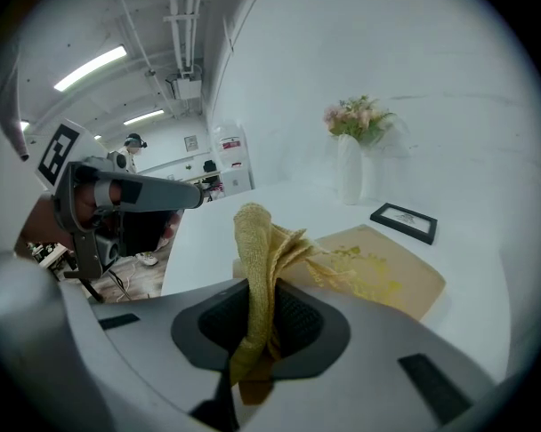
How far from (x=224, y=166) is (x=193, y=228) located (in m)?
1.25

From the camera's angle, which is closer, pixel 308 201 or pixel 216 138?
pixel 308 201

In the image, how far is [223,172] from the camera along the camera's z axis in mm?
1346

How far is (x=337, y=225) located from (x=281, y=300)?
0.901ft

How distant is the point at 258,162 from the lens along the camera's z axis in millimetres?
1169

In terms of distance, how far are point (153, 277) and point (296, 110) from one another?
2249mm

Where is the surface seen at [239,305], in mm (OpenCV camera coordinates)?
(-20, 60, 80)

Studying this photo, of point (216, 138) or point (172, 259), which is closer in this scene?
point (172, 259)

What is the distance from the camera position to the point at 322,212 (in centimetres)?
37.8

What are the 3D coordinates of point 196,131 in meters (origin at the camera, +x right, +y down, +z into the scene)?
(-2.874, -3.293, 4.243)

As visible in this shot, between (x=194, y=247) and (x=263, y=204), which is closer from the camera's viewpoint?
(x=194, y=247)

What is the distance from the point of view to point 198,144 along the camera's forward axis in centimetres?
444.3

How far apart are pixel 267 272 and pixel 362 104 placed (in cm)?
45.8

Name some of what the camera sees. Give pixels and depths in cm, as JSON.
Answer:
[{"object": "yellow cloth", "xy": [259, 245], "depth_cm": 10.0}]

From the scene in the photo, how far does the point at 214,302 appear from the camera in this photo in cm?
6.2

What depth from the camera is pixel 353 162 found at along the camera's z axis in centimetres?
32.2

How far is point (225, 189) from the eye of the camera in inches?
55.19

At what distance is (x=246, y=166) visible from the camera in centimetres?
143.5
